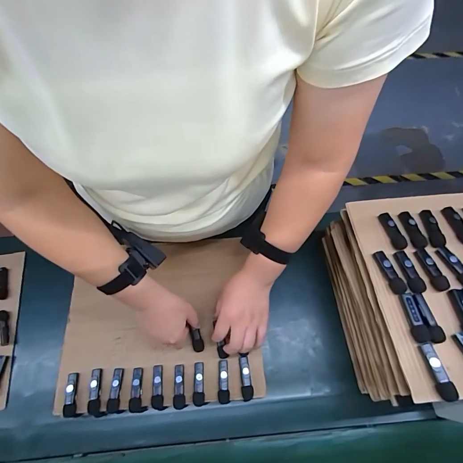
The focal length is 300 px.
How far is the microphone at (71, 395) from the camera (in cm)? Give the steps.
Opposite edges: (71, 373), (69, 417)
True size parallel to the image plane ~ 7.3 cm
Apparent size = sqrt((71 - 69)**2 + (417 - 373)**2) = 44 px
Distance = focal length * true size / apparent size = 300 * 7.3 / 44 = 49.8 cm
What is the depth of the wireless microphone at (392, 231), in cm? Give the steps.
Opposite edges: (382, 213), (403, 249)
True size parallel to the image plane ~ 6.5 cm
Apparent size = sqrt((403 - 382)**2 + (249 - 213)**2) = 42 px
Distance = focal length * true size / apparent size = 300 * 6.5 / 42 = 46.4 cm
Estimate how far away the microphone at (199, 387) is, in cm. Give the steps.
Opposite edges: (198, 362), (198, 406)
True size parallel to the image plane ~ 7.4 cm
Apparent size = 406 - 362 = 44 px
Distance = focal length * true size / apparent size = 300 * 7.4 / 44 = 50.5 cm
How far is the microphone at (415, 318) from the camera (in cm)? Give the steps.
Opposite edges: (403, 293), (424, 343)
True size parallel to the image plane ~ 7.2 cm
Apparent size = sqrt((424 - 403)**2 + (343 - 293)**2) = 54 px
Distance = focal length * true size / apparent size = 300 * 7.2 / 54 = 40.0 cm
